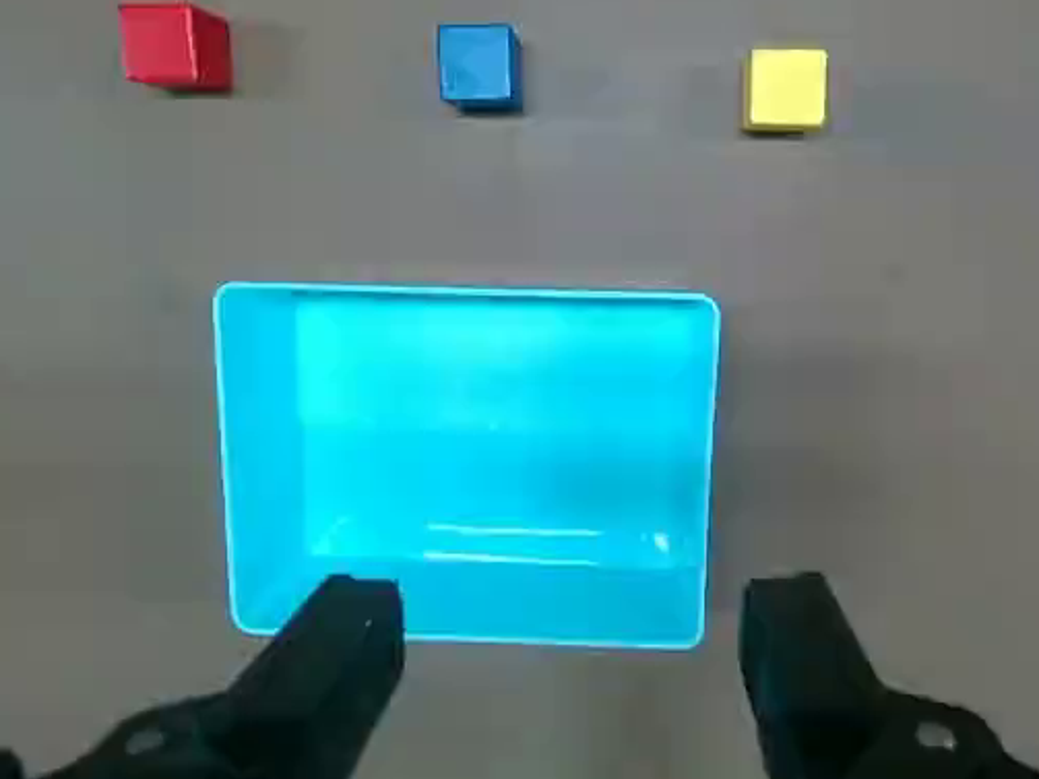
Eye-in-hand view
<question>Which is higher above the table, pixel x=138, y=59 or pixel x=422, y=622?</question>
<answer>It's pixel x=422, y=622.</answer>
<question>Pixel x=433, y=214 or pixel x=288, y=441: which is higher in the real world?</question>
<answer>It's pixel x=288, y=441.</answer>
